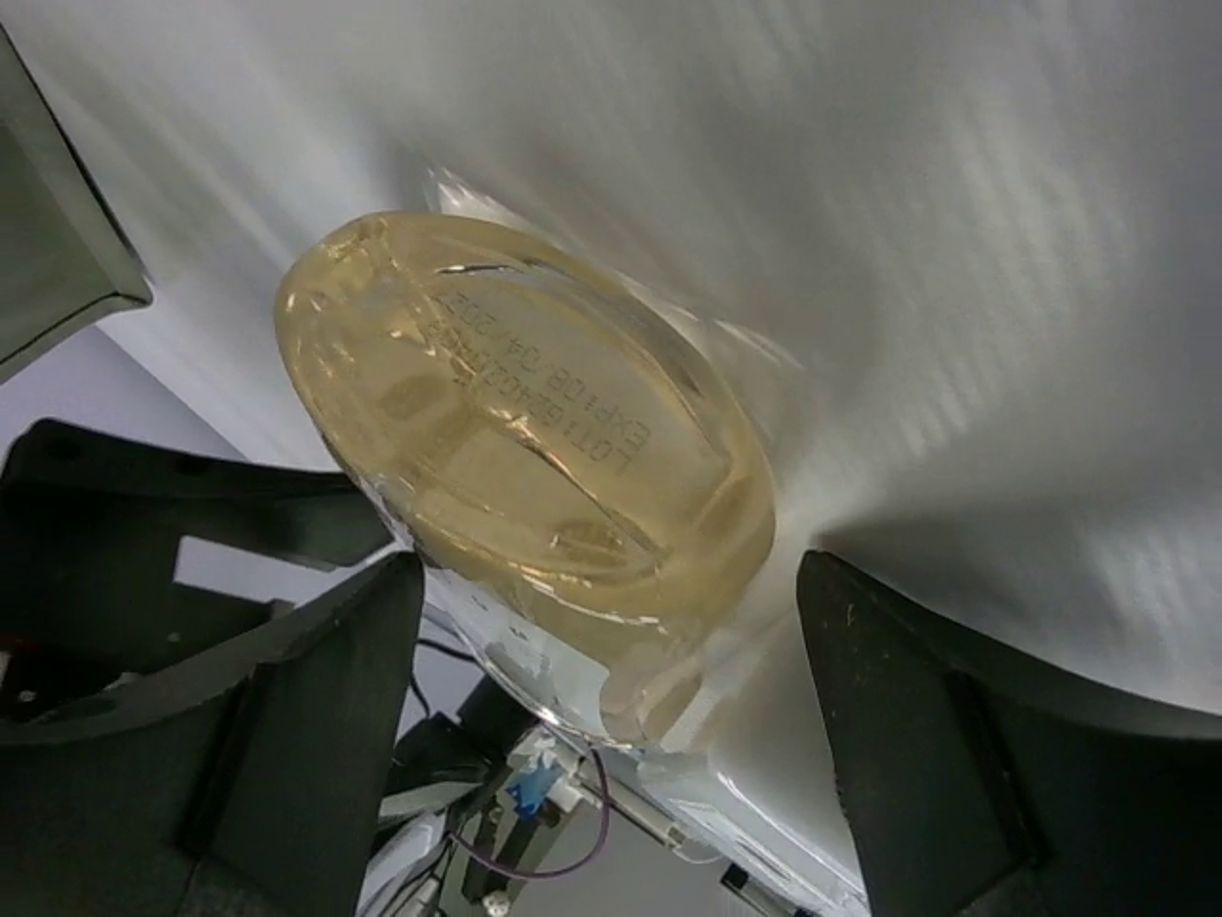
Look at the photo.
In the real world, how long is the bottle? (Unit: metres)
0.084
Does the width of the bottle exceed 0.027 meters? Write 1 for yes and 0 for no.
1
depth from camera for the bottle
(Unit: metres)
0.104
